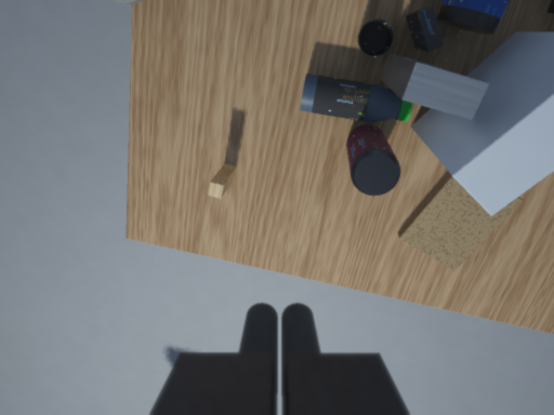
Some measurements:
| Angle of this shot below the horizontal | 65 degrees |
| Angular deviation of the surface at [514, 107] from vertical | 0 degrees |
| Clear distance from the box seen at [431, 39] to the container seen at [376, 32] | 2.2 centimetres |
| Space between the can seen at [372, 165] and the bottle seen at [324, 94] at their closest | 0.7 centimetres |
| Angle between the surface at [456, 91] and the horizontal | 0 degrees |
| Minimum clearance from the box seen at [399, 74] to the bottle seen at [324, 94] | 0.6 centimetres |
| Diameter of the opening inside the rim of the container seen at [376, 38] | 3.9 centimetres |
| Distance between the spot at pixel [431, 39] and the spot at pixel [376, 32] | 8.8 centimetres |
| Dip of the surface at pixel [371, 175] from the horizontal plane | 0 degrees |
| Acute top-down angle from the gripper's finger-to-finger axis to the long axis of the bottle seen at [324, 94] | 8 degrees |
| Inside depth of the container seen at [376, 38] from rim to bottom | 3.3 centimetres |
